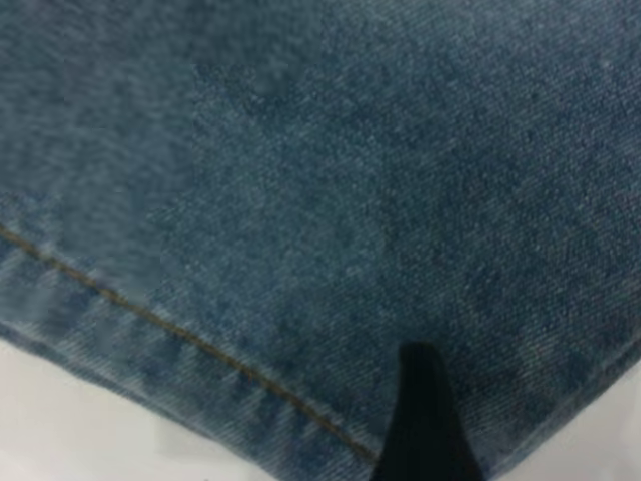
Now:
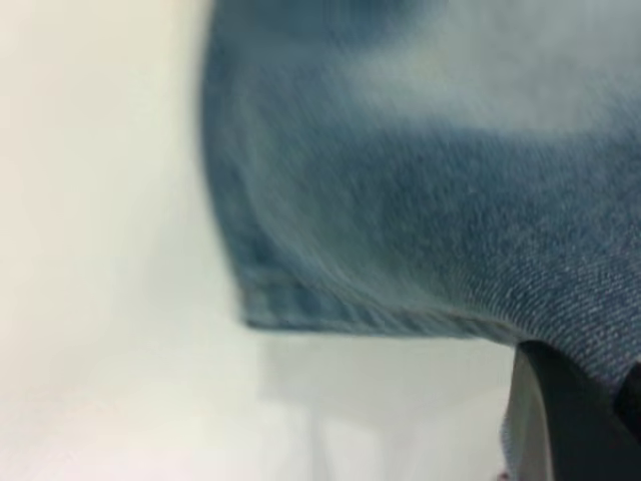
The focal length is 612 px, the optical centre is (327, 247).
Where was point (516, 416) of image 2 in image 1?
on the gripper
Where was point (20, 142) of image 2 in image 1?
out of view
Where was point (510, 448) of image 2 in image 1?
on the gripper
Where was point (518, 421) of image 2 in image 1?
on the gripper
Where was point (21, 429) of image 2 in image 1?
out of view
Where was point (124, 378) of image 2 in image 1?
out of view
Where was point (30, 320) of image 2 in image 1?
out of view
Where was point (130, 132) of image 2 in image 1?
out of view
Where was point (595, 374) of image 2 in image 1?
on the gripper
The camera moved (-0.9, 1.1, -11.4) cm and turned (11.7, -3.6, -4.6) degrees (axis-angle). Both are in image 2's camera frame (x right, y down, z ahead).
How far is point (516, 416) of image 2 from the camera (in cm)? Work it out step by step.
Same point in image 1: it moves with the camera, so can't triangulate
Depth by eye: about 11.7 cm
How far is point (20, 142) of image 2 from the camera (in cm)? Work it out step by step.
Same point in image 1: out of view, so can't triangulate
Depth by eye: about 34.8 cm
